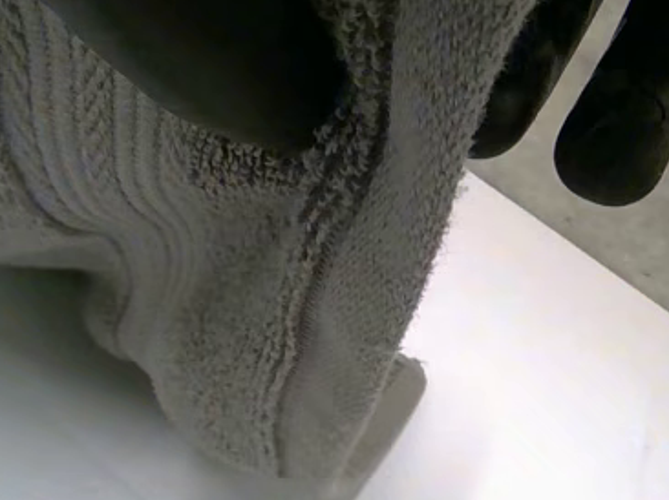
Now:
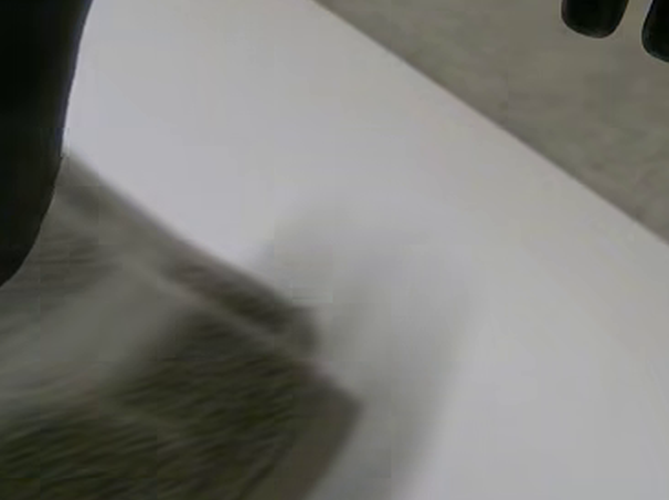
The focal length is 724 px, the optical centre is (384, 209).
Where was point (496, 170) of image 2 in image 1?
[559, 273]
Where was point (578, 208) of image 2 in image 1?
[629, 307]
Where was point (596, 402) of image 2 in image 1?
[631, 453]
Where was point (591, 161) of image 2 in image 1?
[642, 268]
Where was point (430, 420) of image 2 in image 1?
[501, 447]
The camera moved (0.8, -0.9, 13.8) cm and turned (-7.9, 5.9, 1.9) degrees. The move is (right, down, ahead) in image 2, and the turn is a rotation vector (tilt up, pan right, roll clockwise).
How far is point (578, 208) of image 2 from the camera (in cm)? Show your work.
In image 1: (629, 307)
Lens distortion: small
Corrected for the turn = (629, 307) rotated by (7.9, -5.9, -1.9) degrees = (548, 199)
Shift in x = 548 - 578 = -30 px
Pixels from centre = 548 - 384 = 164 px
Depth = (focal length * move right - pixels from centre * move ahead) / shift = (724 * 0.8 - 164 * 13.8) / (-30) = (579.2 - 2263.2) / (-30) = -1684 / (-30) = 56.1 cm
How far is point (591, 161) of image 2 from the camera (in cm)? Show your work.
In image 1: (642, 268)
Lens distortion: small
Corrected for the turn = (642, 268) rotated by (7.9, -5.9, -1.9) degrees = (561, 161)
Shift in x = 561 - 591 = -30 px
Pixels from centre = 561 - 384 = 177 px
Depth = (focal length * move right - pixels from centre * move ahead) / shift = (724 * 0.8 - 177 * 13.8) / (-30) = (579.2 - 2442.6) / (-30) = -1863.4 / (-30) = 62.1 cm
